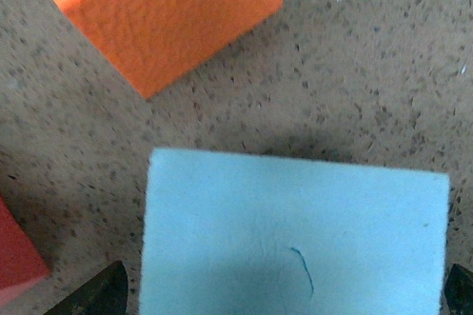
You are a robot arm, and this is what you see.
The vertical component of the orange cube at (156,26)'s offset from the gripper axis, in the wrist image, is 5.9cm up.
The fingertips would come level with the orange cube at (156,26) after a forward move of 2.9cm.
